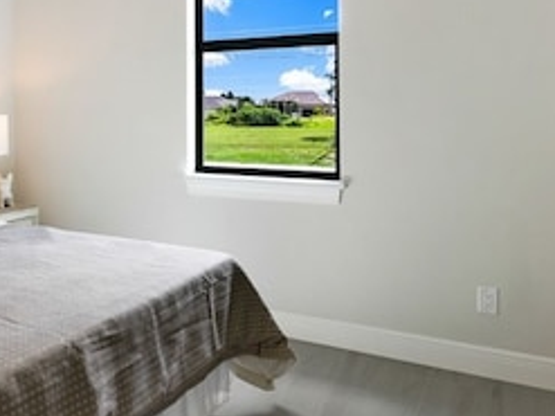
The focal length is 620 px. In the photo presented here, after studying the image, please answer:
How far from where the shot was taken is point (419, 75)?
3183 millimetres

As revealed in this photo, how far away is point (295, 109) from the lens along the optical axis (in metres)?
3.59

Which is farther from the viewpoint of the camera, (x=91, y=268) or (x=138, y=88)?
(x=138, y=88)

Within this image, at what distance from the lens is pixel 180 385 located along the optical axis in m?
2.15

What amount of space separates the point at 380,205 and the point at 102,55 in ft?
6.22

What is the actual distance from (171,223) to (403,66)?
1590 mm

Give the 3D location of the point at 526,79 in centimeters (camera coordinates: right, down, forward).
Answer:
(108, -60, 305)

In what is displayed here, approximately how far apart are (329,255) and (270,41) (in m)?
1.23

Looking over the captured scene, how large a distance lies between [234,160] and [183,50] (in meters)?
0.73

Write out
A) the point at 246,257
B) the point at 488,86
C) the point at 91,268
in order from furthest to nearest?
the point at 246,257, the point at 488,86, the point at 91,268

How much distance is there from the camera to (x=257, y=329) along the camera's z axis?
8.77 feet

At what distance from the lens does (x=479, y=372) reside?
3.31 meters

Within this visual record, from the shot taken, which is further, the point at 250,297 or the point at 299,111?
the point at 299,111

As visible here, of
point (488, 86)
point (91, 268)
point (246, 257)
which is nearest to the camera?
point (91, 268)

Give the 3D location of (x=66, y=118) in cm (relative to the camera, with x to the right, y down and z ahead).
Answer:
(-140, -59, 390)

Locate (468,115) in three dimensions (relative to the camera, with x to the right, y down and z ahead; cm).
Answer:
(86, -46, 315)

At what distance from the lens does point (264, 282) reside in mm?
3627

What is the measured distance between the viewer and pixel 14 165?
4.08m

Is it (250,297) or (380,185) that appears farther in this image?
(380,185)

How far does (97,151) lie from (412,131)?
1892 millimetres

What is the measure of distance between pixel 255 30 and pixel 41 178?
5.79 feet

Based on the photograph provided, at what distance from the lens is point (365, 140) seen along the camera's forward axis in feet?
10.9

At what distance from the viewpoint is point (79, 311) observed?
187 centimetres
